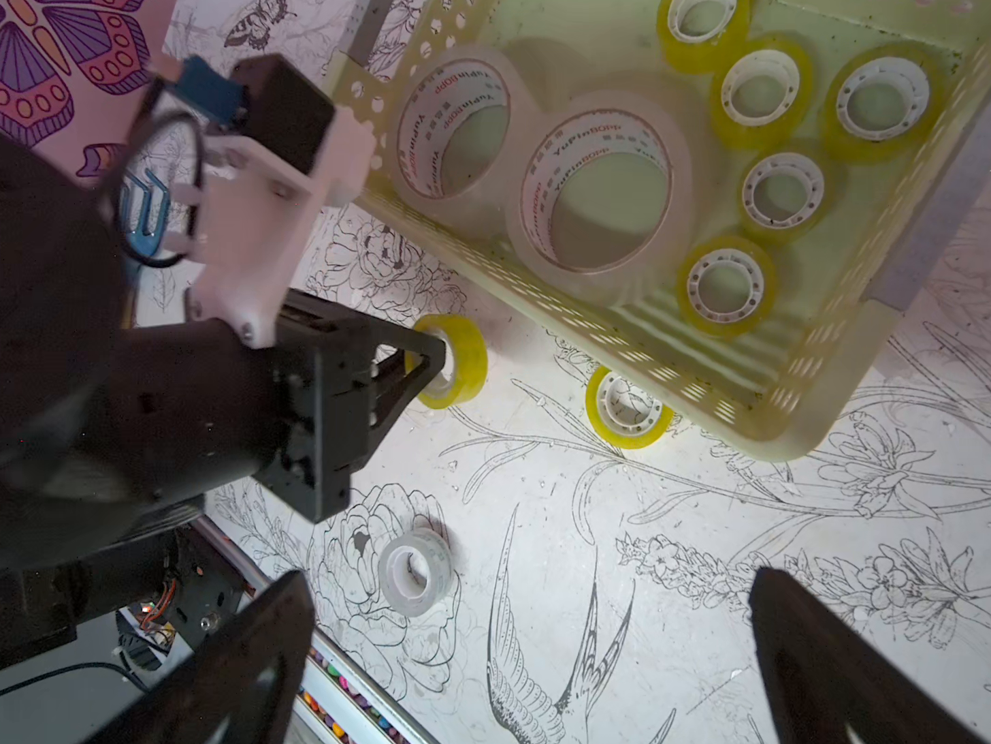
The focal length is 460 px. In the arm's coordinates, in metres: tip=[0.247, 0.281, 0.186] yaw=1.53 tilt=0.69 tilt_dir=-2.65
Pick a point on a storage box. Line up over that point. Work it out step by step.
Storage box: at (833, 334)
Going straight down, the gripper lands at: (656, 474)
Offset right in the image ~ 0.077 m
Offset up in the image ~ 0.062 m
Image right, in the arm's axes = (cos(yaw), sin(yaw)) = (cos(1.53), sin(1.53)) = (0.041, 0.999)
Image up, in the arm's axes = (-sin(yaw), cos(yaw)) = (-0.999, 0.041)
Move = offset right * image right + offset up * image up = 0.077 * (0.041, 0.999) + 0.062 * (-0.999, 0.041) = (-0.059, 0.079) m
New position = tip + move = (0.247, 0.281) + (-0.059, 0.079) = (0.188, 0.360) m
Length of the move = sqrt((-0.059)**2 + 0.079**2) = 0.099 m
Lined up to begin with (within 0.02 m)? 0.099 >= 0.02, so no
